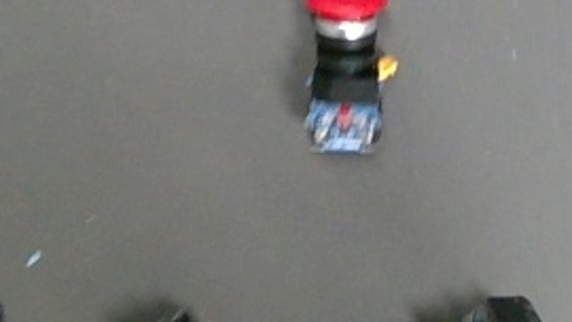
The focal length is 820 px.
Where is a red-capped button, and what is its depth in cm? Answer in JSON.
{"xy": [344, 3], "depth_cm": 37.9}
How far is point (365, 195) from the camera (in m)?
0.436
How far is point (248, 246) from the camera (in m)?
0.449
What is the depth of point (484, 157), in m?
0.425
